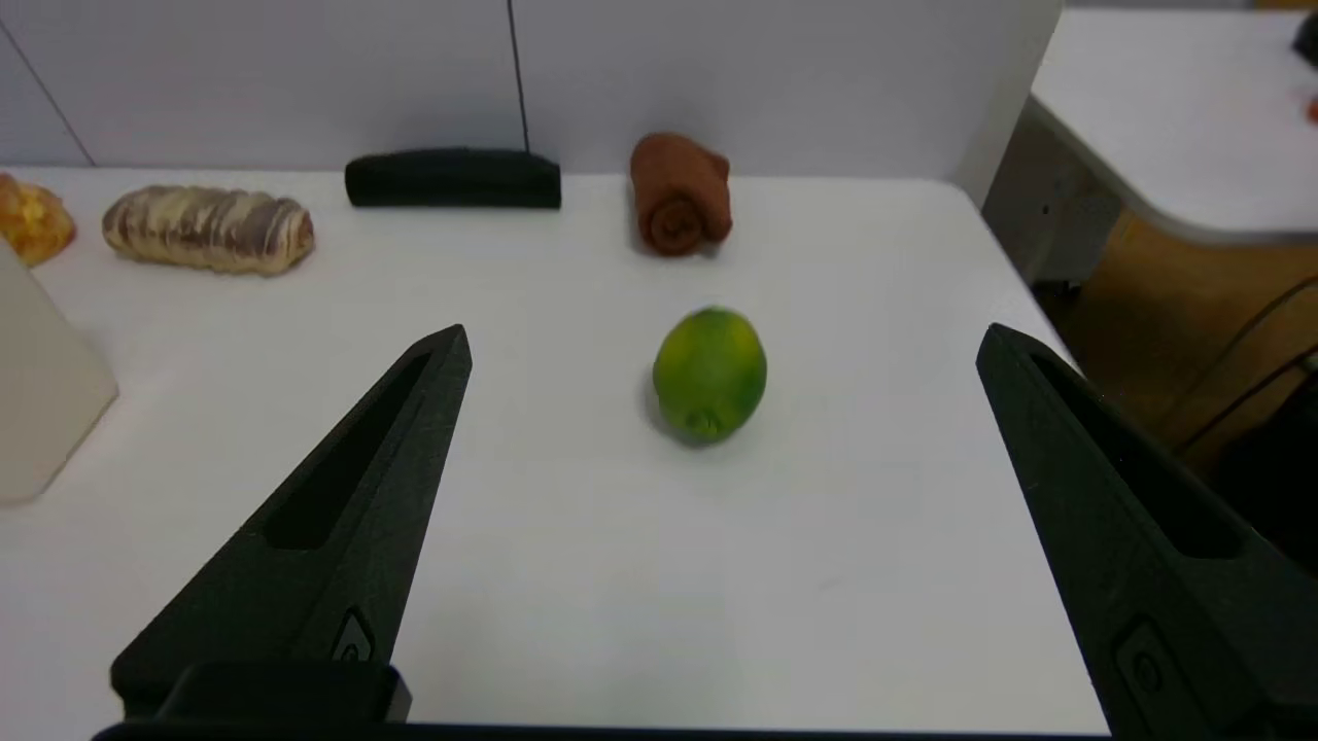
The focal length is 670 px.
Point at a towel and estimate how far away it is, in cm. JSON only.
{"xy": [682, 193], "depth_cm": 48.9}
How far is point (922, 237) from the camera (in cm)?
56.4
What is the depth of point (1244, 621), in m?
0.064
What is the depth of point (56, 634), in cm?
31.3
